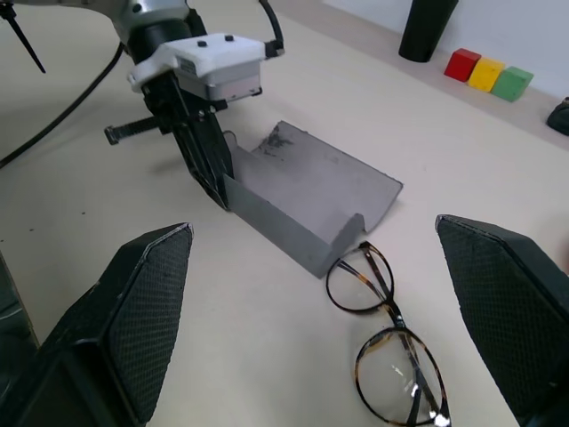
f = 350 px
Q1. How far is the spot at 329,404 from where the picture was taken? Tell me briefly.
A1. 201 millimeters, roughly.

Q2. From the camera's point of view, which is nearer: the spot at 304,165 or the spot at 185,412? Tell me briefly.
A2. The spot at 185,412 is closer to the camera.

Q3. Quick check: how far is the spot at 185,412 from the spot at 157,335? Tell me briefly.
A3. It's about 145 millimeters.

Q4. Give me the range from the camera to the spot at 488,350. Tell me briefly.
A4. Looks like 77 millimeters.

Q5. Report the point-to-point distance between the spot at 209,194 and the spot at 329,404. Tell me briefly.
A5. Just about 187 millimeters.

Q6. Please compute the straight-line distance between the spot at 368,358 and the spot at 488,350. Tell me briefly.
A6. Somewhere around 159 millimeters.

